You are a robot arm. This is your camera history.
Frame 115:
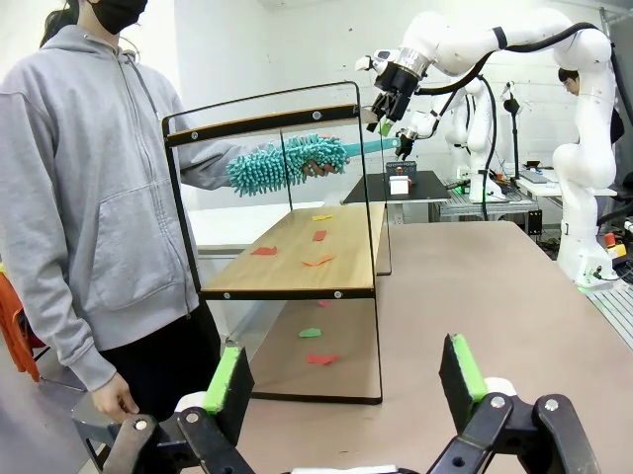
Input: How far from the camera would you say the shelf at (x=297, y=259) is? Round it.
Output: About 18 inches.
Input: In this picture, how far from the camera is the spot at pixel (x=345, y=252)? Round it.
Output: It's 18 inches away.
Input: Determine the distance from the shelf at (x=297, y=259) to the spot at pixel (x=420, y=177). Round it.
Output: roughly 82 inches
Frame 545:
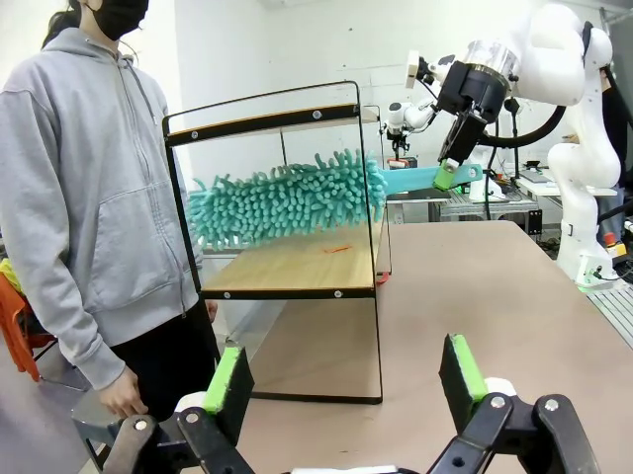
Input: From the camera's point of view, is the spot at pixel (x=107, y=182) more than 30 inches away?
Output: No
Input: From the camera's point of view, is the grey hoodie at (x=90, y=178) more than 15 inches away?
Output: Yes
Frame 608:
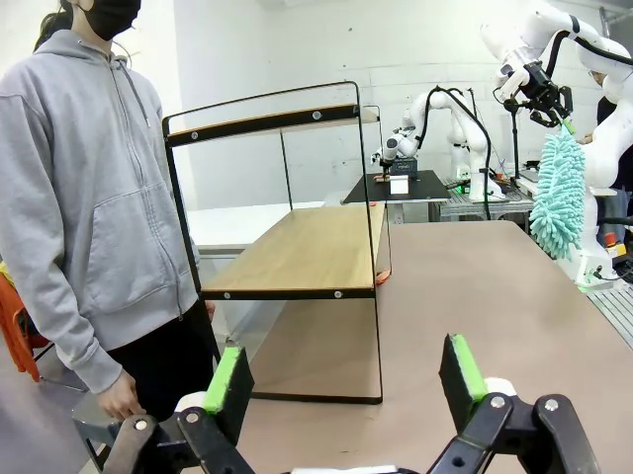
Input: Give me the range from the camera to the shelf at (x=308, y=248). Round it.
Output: The camera is 20 inches from the shelf at (x=308, y=248).
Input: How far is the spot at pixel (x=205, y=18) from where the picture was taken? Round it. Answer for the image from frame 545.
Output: 78 inches or so.
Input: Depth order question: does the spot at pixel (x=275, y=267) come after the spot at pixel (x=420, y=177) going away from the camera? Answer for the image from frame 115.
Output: No
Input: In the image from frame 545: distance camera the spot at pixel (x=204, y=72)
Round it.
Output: It's about 80 inches away.
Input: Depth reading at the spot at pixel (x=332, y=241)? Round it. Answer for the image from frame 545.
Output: 19 inches, roughly.
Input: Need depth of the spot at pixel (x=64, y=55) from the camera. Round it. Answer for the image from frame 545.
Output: Depth: 17 inches.
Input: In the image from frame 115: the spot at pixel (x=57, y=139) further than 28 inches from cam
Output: No
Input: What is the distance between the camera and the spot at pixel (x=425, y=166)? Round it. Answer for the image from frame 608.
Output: 126 inches, roughly.
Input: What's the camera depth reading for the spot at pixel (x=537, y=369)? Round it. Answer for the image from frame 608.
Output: Roughly 16 inches from the viewpoint.
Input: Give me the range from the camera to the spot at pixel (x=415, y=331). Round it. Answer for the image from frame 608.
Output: The camera is 22 inches from the spot at pixel (x=415, y=331).
